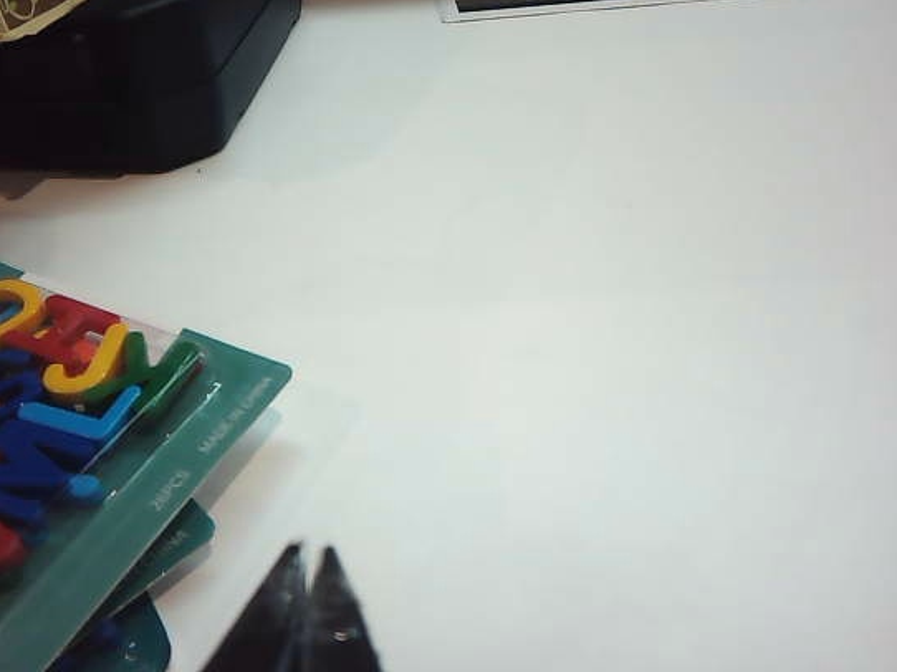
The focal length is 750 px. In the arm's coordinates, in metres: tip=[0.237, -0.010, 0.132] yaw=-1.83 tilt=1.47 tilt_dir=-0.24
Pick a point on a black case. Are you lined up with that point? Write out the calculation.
Black case: at (88, 62)
Going straight down, the gripper lands: below the image
Offset right in the image ≈ -0.144 m
Offset up in the image ≈ 0.308 m
Image right, in the arm's axes = (cos(yaw), sin(yaw)) = (cos(-1.83), sin(-1.83)) = (-0.256, -0.967)
Image up, in the arm's axes = (-sin(yaw), cos(yaw)) = (0.967, -0.256)
Move = offset right × image right + offset up × image up = -0.144 × (-0.256, -0.967) + 0.308 × (0.967, -0.256) = (0.335, 0.060) m
Target = tip + move = (0.237, -0.010) + (0.335, 0.060) = (0.572, 0.050) m
Length of the move = √(0.335² + 0.060²) = 0.340 m
Lined up (within 0.02 m)? 0.340 ≥ 0.02, so no
